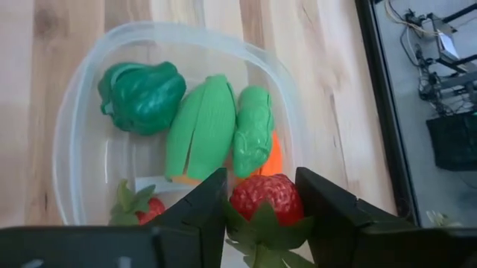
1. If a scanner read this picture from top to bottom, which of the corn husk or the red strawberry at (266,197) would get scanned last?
The red strawberry.
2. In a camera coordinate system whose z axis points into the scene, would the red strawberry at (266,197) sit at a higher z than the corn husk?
No.
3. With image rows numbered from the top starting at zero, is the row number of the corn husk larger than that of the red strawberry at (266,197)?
No.
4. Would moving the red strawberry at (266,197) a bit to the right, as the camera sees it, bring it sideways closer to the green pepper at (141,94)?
No.
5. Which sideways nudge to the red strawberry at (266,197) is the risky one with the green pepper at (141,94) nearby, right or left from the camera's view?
Left.
